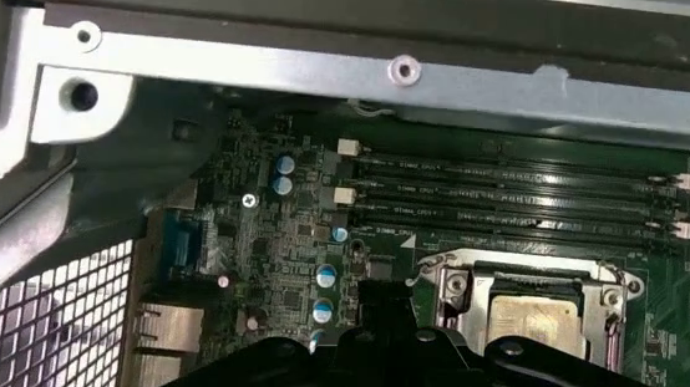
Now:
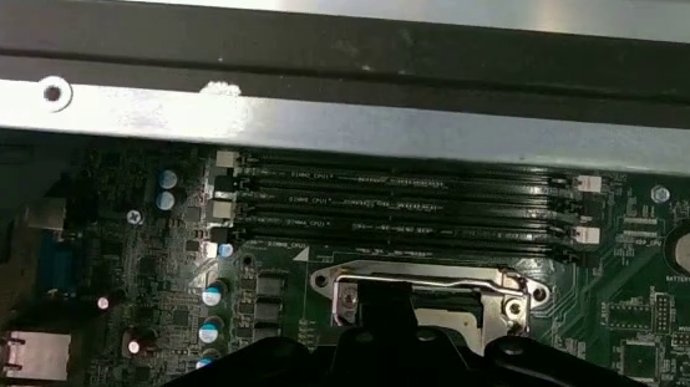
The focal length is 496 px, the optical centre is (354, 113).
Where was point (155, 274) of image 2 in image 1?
[267, 256]
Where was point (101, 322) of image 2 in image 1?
[215, 301]
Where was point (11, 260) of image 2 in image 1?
[147, 236]
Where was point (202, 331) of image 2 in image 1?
[316, 311]
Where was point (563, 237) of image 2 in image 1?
[660, 232]
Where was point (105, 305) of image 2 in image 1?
[225, 283]
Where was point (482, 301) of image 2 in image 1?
[583, 291]
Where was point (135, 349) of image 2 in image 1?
[253, 326]
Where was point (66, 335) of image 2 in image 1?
[199, 309]
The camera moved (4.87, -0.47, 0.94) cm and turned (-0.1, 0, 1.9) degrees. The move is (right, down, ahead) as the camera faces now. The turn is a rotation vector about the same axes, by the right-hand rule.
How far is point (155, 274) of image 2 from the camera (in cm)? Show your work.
Match in image 1: (267, 256)
Lens distortion: small
With the camera's turn undone = (267, 256) rotated by (0.1, 0, -1.9) degrees = (272, 258)
Disparity in x = 272 - 155 = 117 px
Pixels from centre = 272 - 354 = -82 px
Depth = (focal length * move right - pixels from centre * move ahead) / disparity = (496 * 4.87 - (-82) * 0.94) / 117 = (2415.52 - (-77.08)) / 117 = 2492.6 / 117 = 21.3 cm
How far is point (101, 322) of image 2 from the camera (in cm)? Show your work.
Match in image 1: (215, 301)
Lens distortion: small
With the camera's turn undone = (215, 301) rotated by (0.1, 0, -1.9) degrees = (221, 305)
Disparity in x = 221 - 101 = 120 px
Pixels from centre = 221 - 354 = -133 px
Depth = (focal length * move right - pixels from centre * move ahead) / disparity = (496 * 4.87 - (-133) * 0.94) / 120 = (2415.52 - (-125.02)) / 120 = 2540.54 / 120 = 21.2 cm
